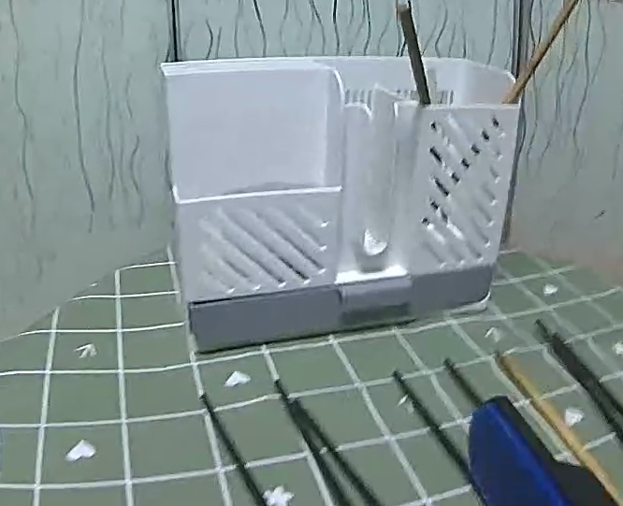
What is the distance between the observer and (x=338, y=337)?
15.89 inches

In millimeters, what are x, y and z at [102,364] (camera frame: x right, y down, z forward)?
(-138, 75, 360)

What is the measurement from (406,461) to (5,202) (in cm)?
68.5

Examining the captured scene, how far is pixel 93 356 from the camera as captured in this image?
36.6cm

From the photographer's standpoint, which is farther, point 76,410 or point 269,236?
point 269,236

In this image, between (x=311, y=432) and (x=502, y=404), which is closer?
(x=502, y=404)

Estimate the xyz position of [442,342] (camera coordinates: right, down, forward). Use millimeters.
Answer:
(95, 63, 402)

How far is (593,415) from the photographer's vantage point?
33.2 cm

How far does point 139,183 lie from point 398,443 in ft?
1.825

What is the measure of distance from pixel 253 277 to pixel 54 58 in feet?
1.614

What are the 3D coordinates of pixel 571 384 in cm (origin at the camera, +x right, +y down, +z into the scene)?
(18.0, 8.9, 36.0)

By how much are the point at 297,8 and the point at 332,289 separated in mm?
430

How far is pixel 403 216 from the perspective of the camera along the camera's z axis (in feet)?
1.288

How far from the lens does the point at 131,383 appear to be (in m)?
0.344

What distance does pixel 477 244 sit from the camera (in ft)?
1.369

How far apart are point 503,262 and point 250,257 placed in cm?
27.9

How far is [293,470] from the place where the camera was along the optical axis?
11.34 inches

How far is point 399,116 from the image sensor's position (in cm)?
36.1

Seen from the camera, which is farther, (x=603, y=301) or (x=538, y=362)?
(x=603, y=301)

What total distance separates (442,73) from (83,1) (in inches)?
18.51

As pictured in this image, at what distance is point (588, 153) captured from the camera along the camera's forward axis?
0.759 meters

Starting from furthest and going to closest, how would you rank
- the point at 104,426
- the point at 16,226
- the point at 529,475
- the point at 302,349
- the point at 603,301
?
the point at 16,226, the point at 603,301, the point at 302,349, the point at 104,426, the point at 529,475

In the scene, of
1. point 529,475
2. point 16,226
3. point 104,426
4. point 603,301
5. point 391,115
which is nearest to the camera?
point 529,475
